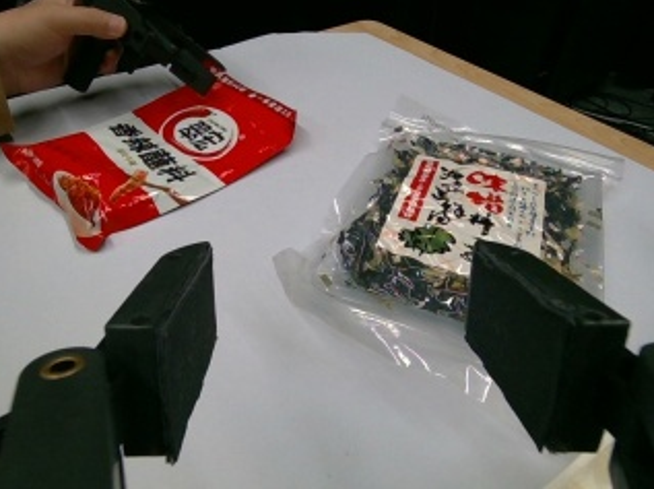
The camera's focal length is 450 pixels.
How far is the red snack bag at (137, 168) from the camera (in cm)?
36.7
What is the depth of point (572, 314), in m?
0.068
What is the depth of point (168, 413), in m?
0.070
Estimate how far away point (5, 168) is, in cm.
38.6
